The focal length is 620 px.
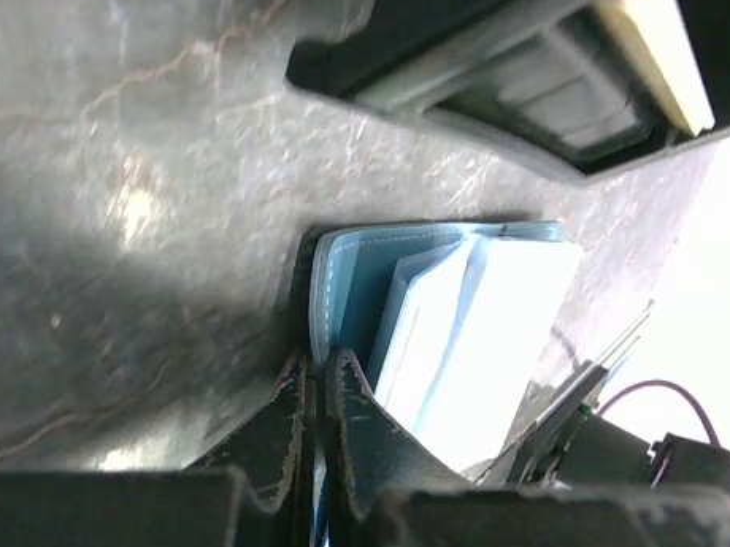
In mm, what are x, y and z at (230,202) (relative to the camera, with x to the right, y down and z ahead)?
(-24, -13, 110)

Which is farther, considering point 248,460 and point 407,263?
point 407,263

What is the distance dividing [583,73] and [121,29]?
69mm

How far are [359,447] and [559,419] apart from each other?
1.426 feet

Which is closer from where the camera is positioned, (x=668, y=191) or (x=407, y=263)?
(x=407, y=263)

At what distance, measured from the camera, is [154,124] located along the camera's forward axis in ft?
0.297

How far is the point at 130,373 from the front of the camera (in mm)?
107

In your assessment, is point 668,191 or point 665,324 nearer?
point 668,191

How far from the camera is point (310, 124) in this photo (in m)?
0.119

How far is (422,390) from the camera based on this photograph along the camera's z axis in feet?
0.602

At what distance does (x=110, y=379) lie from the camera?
0.340ft

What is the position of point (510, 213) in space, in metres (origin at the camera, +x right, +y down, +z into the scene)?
(0.052, -0.022, 0.228)

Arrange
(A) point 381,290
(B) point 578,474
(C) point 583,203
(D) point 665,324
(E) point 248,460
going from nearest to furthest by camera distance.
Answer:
(E) point 248,460
(A) point 381,290
(C) point 583,203
(B) point 578,474
(D) point 665,324

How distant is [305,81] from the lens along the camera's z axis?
0.241ft

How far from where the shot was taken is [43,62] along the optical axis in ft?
0.243

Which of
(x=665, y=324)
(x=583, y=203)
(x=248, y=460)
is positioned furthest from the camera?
(x=665, y=324)

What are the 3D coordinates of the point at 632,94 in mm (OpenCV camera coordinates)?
(50, -34, 119)

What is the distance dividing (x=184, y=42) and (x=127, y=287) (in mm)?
39

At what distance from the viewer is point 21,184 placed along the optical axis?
0.255 feet

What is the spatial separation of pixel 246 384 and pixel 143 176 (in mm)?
60

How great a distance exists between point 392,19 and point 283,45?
0.043m

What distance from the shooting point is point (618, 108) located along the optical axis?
12.4cm

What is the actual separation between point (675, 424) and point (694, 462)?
0.270 metres
